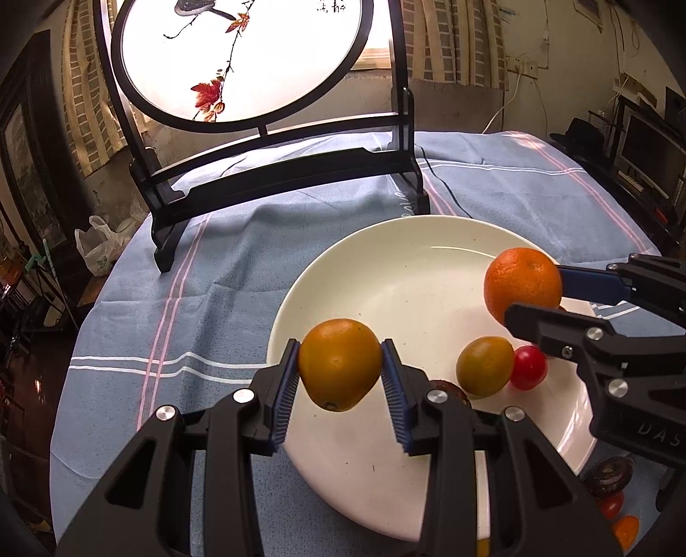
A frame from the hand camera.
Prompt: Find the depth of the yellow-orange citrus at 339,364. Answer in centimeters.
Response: 9.7

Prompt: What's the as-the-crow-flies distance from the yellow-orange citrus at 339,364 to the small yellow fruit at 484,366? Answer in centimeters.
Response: 9.4

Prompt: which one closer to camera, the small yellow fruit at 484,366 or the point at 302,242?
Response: small yellow fruit at 484,366

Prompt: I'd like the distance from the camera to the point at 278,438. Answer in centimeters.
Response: 6.9

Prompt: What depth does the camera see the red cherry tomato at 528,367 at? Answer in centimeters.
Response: 13.1

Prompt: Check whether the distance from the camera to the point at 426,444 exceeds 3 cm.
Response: yes

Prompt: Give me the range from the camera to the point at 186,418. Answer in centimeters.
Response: 6.9

